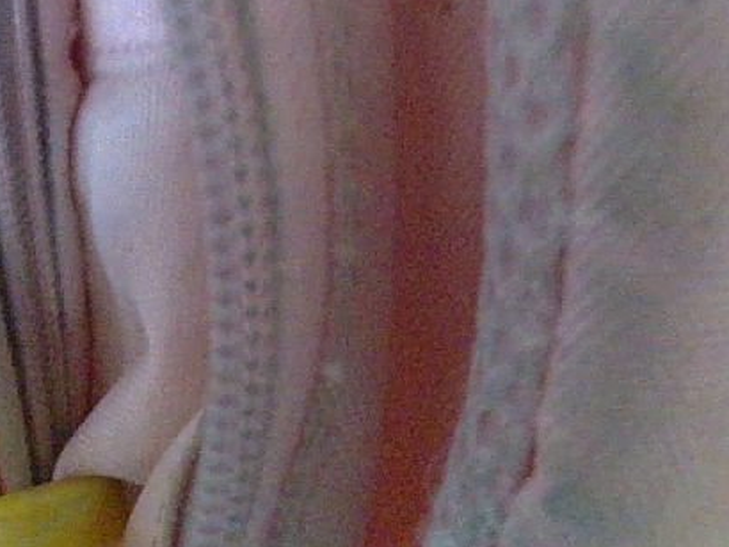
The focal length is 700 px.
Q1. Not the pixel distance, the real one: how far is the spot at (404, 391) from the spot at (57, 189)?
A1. About 5.4 centimeters.

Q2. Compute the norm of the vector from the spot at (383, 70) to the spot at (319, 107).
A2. About 0.9 centimeters.

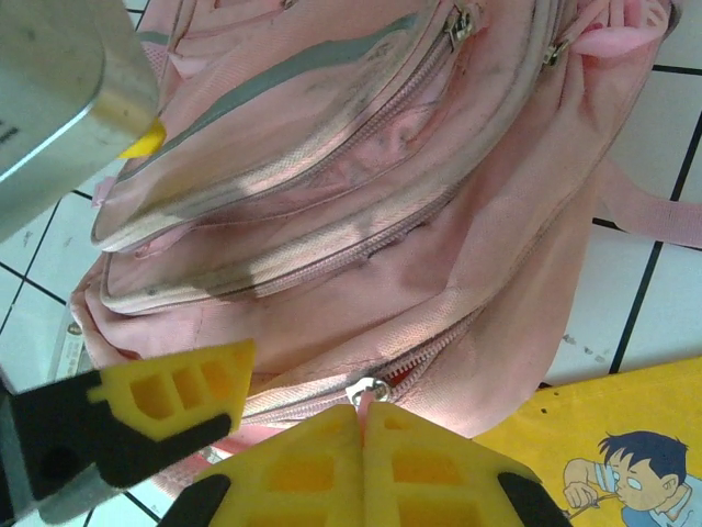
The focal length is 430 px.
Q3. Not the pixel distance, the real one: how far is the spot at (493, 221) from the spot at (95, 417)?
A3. About 12.0 centimeters.

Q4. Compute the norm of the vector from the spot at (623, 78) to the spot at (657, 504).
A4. About 19.5 centimeters.

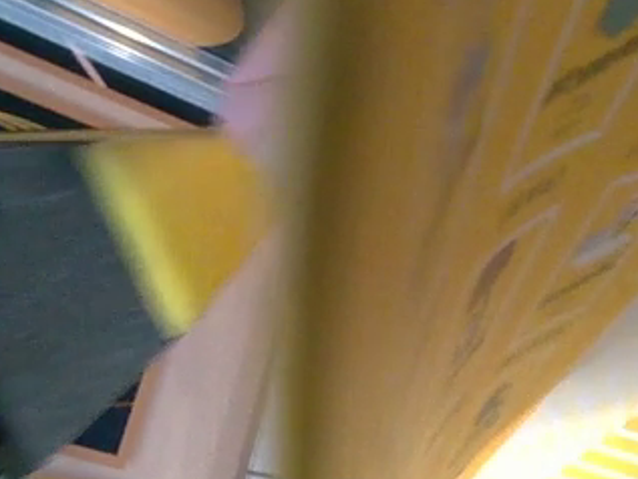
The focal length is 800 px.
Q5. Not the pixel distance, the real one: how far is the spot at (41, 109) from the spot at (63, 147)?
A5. About 73.2 centimeters.

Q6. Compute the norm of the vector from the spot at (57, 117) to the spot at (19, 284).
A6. About 72.9 centimeters.

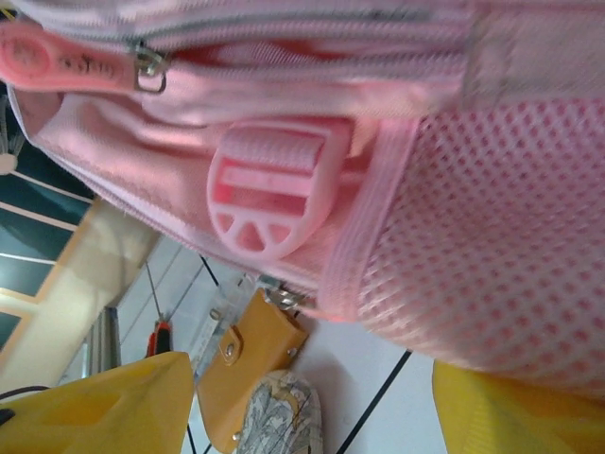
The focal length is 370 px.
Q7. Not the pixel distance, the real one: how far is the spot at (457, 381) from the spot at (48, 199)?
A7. About 69.9 centimeters.

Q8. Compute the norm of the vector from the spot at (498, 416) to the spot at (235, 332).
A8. About 26.9 centimeters.

